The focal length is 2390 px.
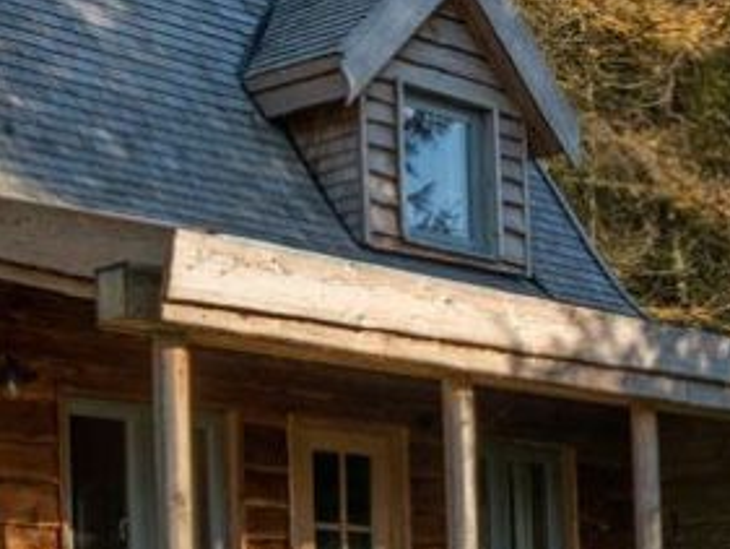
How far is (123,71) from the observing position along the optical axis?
15.3 meters

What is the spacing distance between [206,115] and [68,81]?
1.42m

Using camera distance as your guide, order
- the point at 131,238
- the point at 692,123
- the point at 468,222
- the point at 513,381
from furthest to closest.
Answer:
1. the point at 692,123
2. the point at 468,222
3. the point at 513,381
4. the point at 131,238

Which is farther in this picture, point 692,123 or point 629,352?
point 692,123

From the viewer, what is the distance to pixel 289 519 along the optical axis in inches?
589

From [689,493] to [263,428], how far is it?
4690 mm

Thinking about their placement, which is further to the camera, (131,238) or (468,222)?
(468,222)

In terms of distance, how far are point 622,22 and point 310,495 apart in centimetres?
976

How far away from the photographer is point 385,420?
51.9ft

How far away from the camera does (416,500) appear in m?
16.0

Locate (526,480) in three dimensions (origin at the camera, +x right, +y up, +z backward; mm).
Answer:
(1181, -1507, -17647)

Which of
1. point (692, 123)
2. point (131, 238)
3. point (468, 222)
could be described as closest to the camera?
point (131, 238)

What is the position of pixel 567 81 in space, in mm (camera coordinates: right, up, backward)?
(2162, 2056, -25630)

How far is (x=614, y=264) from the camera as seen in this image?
25.3 m

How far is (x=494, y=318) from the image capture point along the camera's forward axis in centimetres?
1224

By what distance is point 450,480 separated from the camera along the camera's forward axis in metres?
12.3

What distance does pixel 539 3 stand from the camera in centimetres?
2506

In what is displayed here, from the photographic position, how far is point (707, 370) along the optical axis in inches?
544

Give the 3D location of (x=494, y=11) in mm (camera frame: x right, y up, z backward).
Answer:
(942, 1908, -17413)

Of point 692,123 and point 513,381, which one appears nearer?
point 513,381

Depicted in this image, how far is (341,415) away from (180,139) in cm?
204

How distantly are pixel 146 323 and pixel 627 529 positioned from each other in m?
8.63

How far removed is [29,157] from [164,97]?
2.14 meters
